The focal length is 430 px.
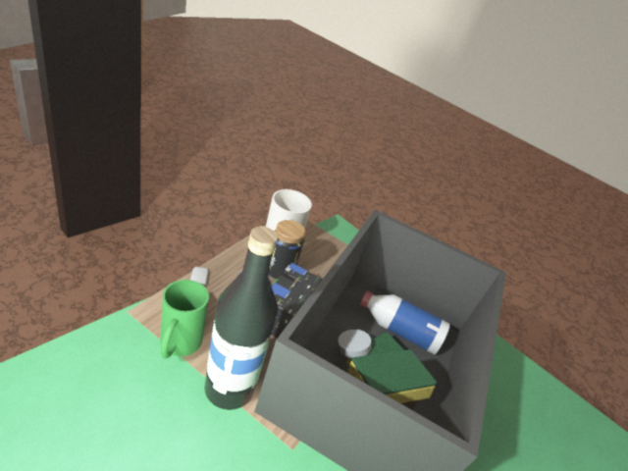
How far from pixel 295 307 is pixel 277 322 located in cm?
4.3

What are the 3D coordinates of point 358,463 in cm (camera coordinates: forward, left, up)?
(58.1, -6.0, -30.7)

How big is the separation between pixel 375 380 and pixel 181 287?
31.9cm

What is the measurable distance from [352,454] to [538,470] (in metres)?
0.322

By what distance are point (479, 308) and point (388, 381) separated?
0.283m

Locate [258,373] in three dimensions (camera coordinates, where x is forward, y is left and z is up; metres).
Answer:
(0.606, 0.078, -0.193)

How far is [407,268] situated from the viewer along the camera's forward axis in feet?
2.766

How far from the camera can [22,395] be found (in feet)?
1.878

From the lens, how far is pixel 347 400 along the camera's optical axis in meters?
0.527

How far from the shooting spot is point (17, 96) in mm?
2340

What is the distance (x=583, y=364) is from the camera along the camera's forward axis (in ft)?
7.096

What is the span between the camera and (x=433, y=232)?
9.109ft

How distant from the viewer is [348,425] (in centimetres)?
55.0

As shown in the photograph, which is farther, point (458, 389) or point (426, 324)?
point (426, 324)

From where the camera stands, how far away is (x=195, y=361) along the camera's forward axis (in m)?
0.674

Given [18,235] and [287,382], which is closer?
[287,382]

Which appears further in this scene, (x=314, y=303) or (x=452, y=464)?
(x=314, y=303)

